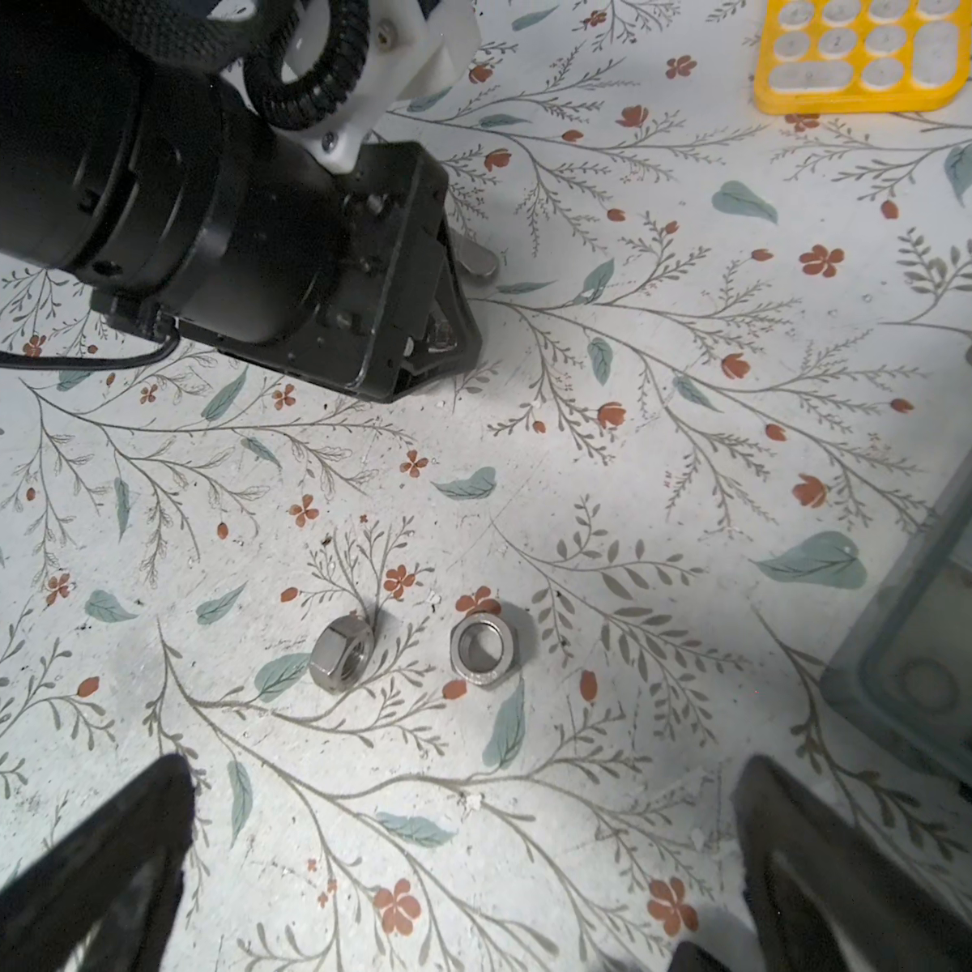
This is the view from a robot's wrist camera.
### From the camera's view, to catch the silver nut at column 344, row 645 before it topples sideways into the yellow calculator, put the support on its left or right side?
right

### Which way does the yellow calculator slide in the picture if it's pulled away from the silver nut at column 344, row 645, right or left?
right

